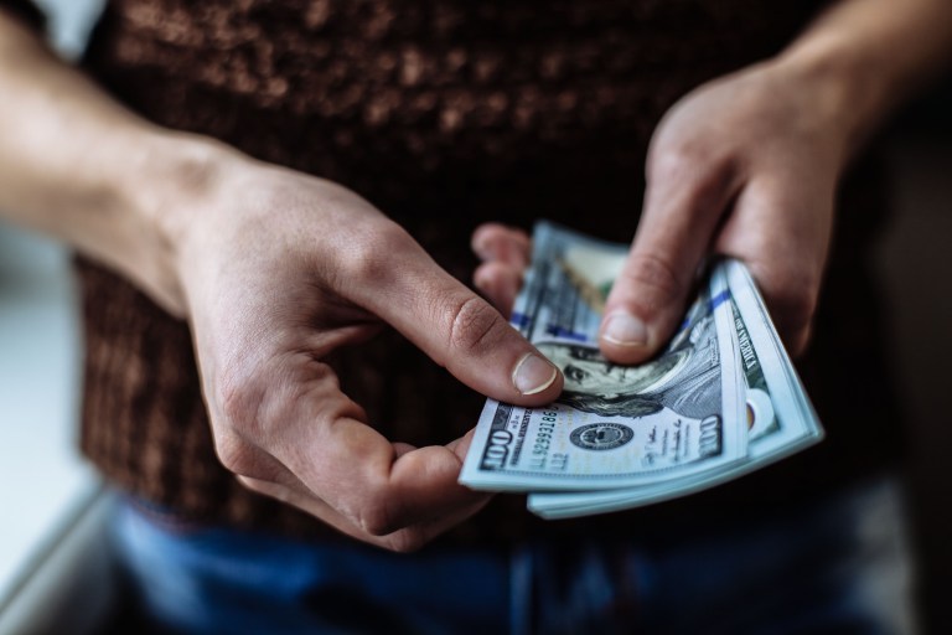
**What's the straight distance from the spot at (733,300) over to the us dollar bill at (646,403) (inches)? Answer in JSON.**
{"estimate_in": 1.5}

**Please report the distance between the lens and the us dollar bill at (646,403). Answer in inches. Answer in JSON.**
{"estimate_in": 13.0}

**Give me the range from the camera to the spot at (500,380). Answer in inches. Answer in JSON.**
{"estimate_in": 12.3}

